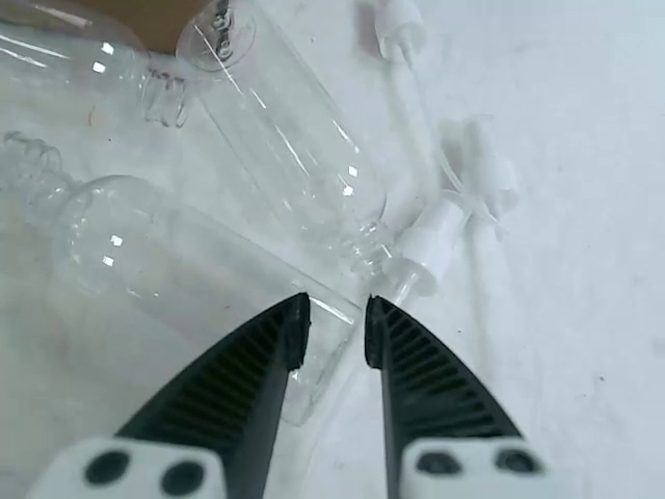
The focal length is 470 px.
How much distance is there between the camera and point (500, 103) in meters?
0.246

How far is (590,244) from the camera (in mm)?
221

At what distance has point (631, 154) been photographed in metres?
0.252

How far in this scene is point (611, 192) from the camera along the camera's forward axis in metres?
0.238

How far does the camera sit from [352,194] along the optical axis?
0.203 metres

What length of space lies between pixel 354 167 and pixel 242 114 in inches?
2.16

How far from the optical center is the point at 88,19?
0.202m

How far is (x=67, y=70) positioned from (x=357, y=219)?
136mm

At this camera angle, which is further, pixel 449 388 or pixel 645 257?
pixel 645 257

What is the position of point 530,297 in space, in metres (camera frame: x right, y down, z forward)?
(0.081, 0.021, 0.202)

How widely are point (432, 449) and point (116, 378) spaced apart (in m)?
0.119

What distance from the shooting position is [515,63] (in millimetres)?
261

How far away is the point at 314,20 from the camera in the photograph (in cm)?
24.1

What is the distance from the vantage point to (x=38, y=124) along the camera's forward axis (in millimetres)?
185

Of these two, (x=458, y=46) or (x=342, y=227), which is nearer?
(x=342, y=227)

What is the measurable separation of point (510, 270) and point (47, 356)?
0.179 meters

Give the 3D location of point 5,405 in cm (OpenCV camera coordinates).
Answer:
(-10.4, 4.9, 14.5)

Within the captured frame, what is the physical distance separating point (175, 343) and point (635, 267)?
20.6 centimetres

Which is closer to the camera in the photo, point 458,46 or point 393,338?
point 393,338

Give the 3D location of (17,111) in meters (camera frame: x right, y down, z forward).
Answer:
(-0.128, -0.054, 0.184)

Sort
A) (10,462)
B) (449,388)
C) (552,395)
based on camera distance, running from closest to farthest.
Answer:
1. (449,388)
2. (10,462)
3. (552,395)

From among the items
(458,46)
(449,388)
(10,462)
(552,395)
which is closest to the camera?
(449,388)

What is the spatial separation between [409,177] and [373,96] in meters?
0.047
